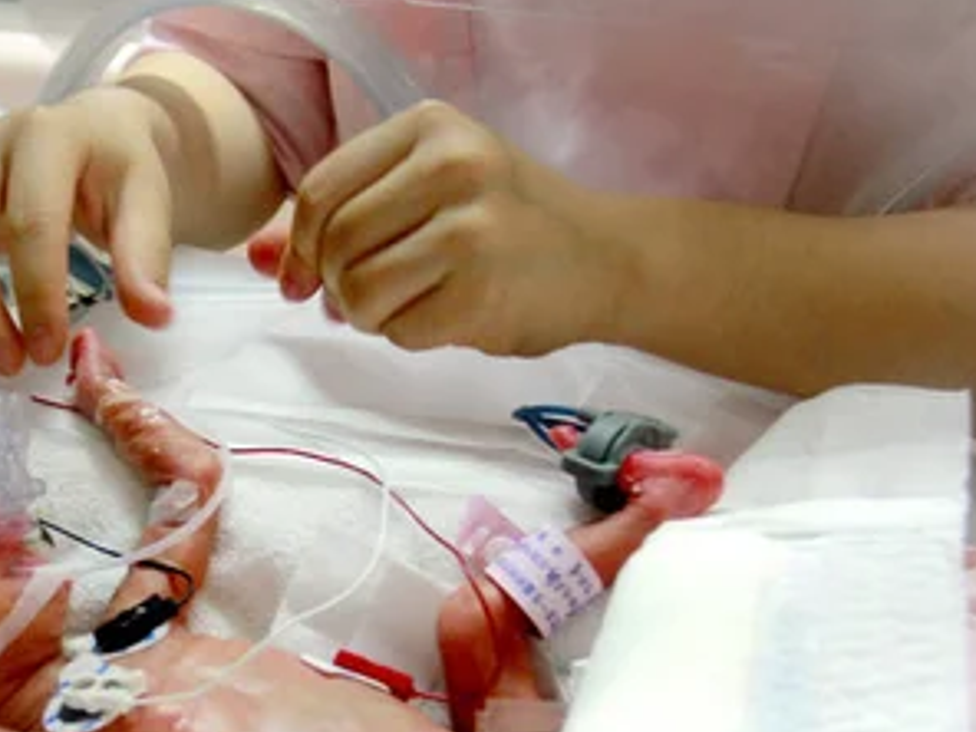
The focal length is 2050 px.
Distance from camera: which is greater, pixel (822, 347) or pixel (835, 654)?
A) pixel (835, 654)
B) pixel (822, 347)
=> B
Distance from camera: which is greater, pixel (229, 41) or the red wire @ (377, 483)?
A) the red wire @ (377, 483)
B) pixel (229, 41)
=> B
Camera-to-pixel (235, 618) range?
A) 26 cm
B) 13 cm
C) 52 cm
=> C
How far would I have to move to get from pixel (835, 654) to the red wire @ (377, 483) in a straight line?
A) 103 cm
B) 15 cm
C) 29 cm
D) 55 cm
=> B
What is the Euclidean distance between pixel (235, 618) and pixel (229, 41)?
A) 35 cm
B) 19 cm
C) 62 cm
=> B
